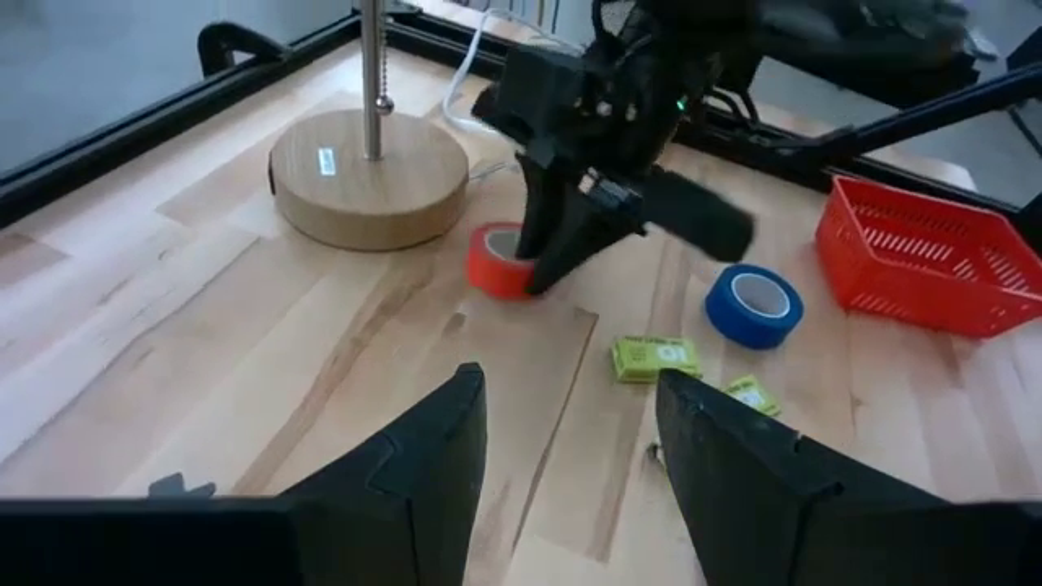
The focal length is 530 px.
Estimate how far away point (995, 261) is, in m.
0.438
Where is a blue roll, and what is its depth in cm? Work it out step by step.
Location: (754, 303)
Edges: (717, 283), (790, 331)
Span in pixels = √((790 − 717)² + (331 − 283)²) = 87 px
True span ≈ 5.7 cm
Depth = focal length × true span / span in pixels = 530 × 5.7 / 87 = 34.7 cm
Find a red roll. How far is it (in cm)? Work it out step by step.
Location: (497, 274)
Edges: (500, 222), (500, 298)
Span in pixels = 298 − 222 = 76 px
True span ≈ 5.1 cm
Depth = focal length × true span / span in pixels = 530 × 5.1 / 76 = 35.6 cm
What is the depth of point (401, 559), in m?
0.057
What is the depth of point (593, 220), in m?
0.291
